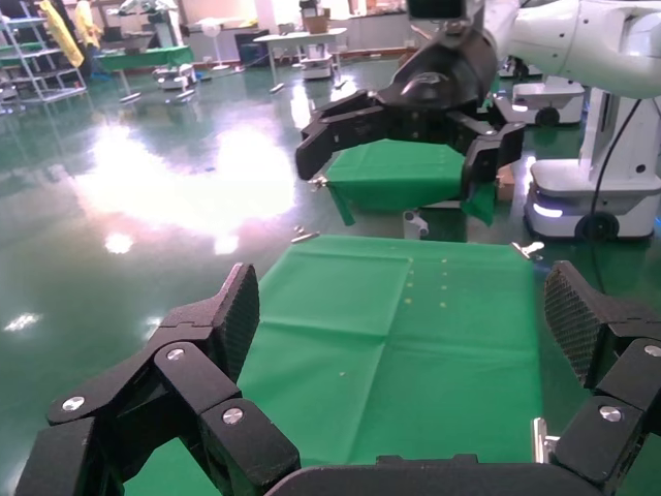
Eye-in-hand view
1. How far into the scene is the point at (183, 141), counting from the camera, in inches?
About 155.3 inches
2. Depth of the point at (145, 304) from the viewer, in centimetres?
About 202.8 centimetres
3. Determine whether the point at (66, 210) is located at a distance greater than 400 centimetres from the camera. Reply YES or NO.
NO
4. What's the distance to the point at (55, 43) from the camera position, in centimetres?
About 607.3 centimetres
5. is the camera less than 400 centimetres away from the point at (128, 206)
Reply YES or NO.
YES
